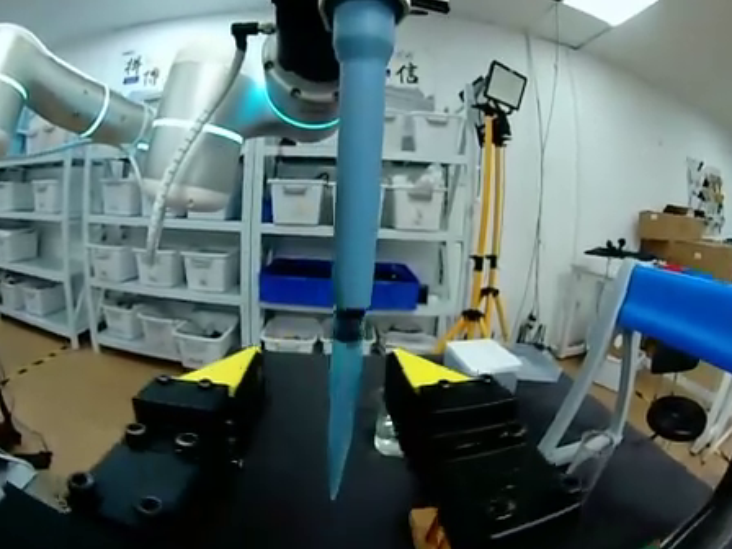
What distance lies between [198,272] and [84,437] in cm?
114.8

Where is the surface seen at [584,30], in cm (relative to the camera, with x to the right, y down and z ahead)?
(189.8, -187.7, 186.9)

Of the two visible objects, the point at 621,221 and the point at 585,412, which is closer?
the point at 585,412

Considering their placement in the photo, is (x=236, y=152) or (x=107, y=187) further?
(x=107, y=187)

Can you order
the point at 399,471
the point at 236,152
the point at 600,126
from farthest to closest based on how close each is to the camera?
the point at 600,126 > the point at 399,471 > the point at 236,152

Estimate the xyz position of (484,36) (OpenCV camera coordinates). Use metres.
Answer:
(1.005, -1.816, 2.134)

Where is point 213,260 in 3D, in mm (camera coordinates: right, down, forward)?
(-847, -63, 1790)

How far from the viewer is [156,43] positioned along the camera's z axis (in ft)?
6.30

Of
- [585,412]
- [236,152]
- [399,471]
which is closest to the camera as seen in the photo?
[236,152]

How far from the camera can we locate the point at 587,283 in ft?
8.21

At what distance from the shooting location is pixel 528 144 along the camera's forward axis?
2.31 metres

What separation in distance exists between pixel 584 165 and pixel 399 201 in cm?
189.3

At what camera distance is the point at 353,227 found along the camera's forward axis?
0.257ft

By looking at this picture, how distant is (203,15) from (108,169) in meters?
1.45

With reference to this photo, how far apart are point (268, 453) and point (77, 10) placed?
129.16 inches

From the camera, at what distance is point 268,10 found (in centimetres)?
197.0

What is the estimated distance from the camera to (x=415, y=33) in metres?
2.10

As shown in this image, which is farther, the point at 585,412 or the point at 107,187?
the point at 107,187

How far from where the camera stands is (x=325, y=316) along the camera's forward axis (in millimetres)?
2159

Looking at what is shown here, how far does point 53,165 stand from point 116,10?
4.852 feet

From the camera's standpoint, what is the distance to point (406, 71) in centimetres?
214.8

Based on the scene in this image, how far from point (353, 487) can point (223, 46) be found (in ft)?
1.65

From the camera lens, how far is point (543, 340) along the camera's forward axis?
2.59m
